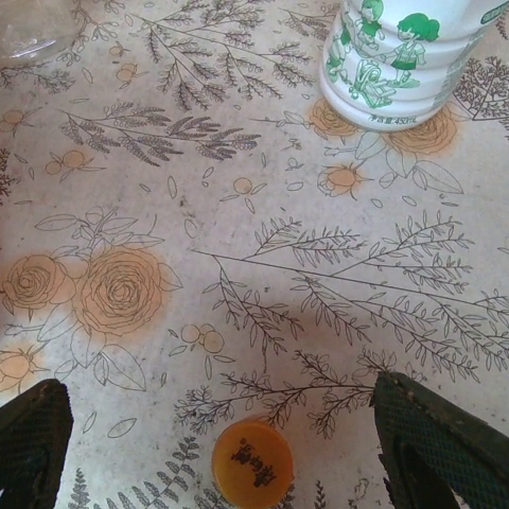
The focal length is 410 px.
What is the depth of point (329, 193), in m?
0.200
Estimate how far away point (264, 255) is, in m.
0.189
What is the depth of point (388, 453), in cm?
8.8
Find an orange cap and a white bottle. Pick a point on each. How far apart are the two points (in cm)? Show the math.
Orange cap: at (250, 456), depth ~ 14.8 cm
White bottle: at (397, 53), depth ~ 16.5 cm
Difference in the image plane ~ 16.5 cm
Depth difference = 16.5 - 14.8 = 1.7 cm
Distance = sqrt(difference in the image plane**2 + depth difference**2) = sqrt(16.5**2 + 1.7**2) = 16.6 cm
